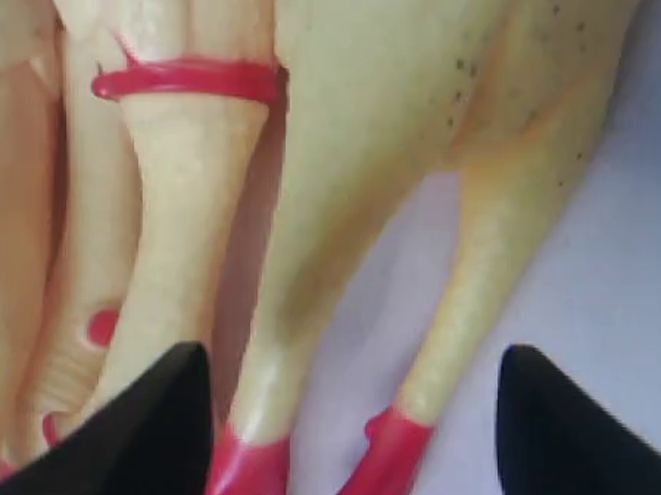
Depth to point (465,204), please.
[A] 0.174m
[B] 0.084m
[A]
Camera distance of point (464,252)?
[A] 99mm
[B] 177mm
[B]
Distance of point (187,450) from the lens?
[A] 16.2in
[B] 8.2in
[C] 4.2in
[C]
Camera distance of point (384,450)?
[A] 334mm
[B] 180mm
[B]
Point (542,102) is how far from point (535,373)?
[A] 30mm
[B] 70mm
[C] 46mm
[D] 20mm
[B]
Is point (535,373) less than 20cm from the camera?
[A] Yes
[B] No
[A]
